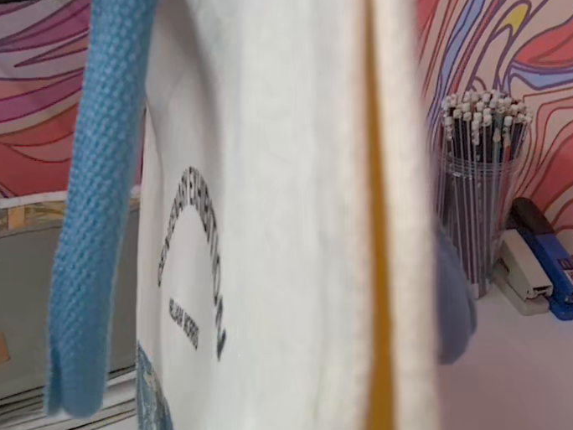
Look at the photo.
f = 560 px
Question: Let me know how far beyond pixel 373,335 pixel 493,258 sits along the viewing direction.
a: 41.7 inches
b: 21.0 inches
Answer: b: 21.0 inches

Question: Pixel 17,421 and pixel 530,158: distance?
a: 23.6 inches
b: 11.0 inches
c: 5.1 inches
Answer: a: 23.6 inches

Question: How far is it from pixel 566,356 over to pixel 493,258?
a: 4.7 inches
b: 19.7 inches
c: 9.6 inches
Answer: a: 4.7 inches

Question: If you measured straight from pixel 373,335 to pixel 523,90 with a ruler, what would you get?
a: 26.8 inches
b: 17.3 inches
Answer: a: 26.8 inches

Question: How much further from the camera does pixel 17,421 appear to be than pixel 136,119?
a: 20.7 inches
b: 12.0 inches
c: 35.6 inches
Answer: b: 12.0 inches

